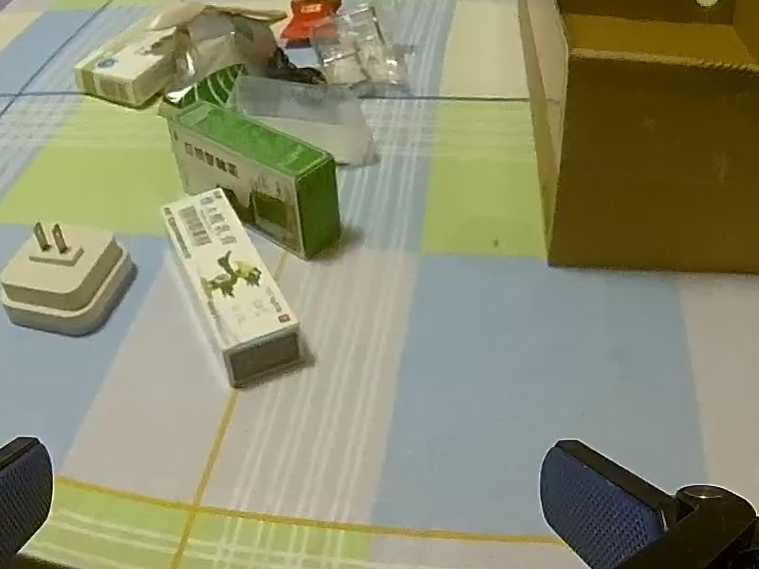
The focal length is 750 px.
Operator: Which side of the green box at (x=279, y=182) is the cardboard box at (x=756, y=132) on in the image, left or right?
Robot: right
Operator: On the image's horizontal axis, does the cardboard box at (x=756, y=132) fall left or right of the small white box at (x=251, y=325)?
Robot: right
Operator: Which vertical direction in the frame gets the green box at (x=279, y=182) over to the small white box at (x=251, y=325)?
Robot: down
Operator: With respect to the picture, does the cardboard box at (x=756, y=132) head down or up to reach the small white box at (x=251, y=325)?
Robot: down
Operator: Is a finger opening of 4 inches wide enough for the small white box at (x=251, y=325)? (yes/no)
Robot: yes
